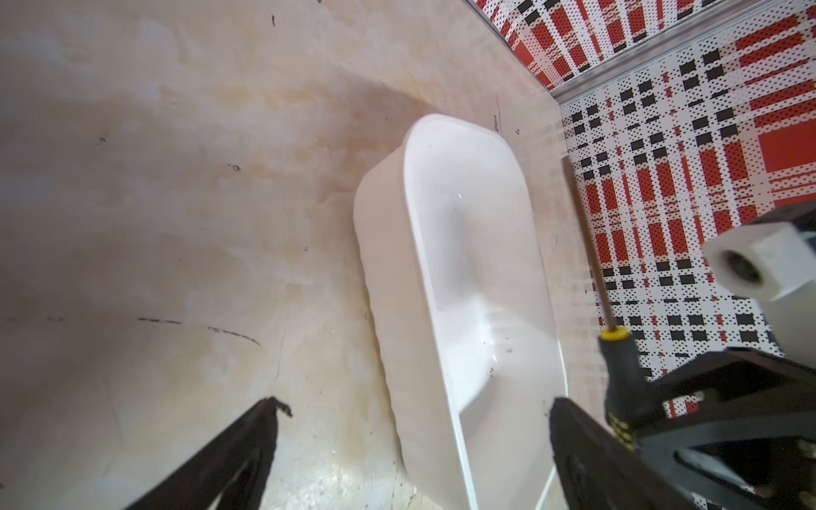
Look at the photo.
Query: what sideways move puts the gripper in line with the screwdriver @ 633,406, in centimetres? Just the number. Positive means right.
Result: 12.1
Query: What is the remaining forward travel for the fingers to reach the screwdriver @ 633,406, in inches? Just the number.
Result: 1.6
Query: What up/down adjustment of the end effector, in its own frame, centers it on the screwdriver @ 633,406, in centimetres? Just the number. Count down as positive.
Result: 5.2
